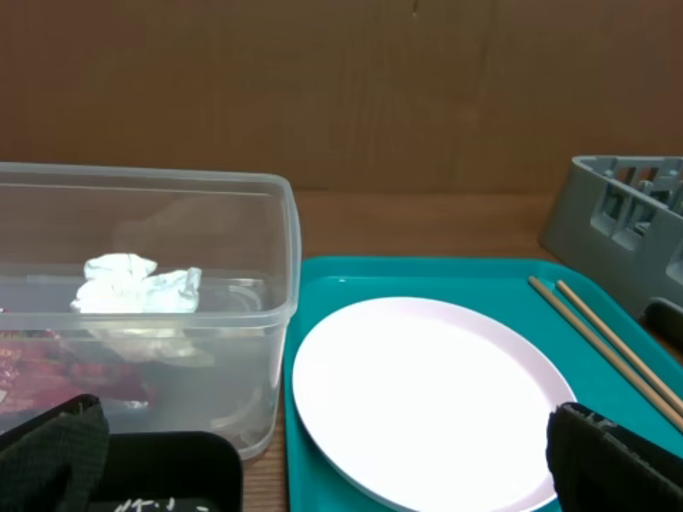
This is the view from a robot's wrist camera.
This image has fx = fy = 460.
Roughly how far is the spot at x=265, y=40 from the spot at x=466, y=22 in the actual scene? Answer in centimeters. 23.8 cm.
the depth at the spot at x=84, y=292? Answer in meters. 0.322 m.
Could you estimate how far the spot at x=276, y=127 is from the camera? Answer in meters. 0.575 m.
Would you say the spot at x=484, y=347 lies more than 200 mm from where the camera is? Yes.
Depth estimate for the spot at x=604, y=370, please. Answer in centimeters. 36.4 cm.
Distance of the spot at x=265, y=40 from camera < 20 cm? No.
